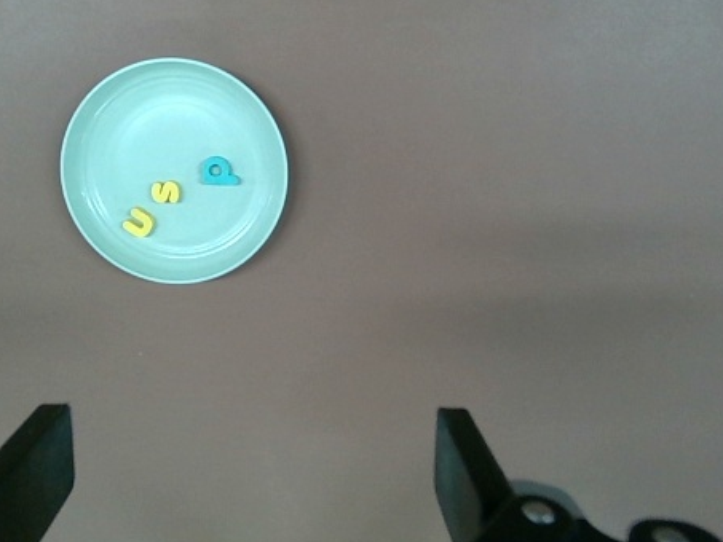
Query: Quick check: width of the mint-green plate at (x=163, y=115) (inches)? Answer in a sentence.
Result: To fit around the mint-green plate at (x=163, y=115), the fingers should spread 7.8 inches.
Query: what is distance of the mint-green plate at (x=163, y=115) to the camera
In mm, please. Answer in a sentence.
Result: Along the camera's viewing axis, the mint-green plate at (x=163, y=115) is 549 millimetres out.
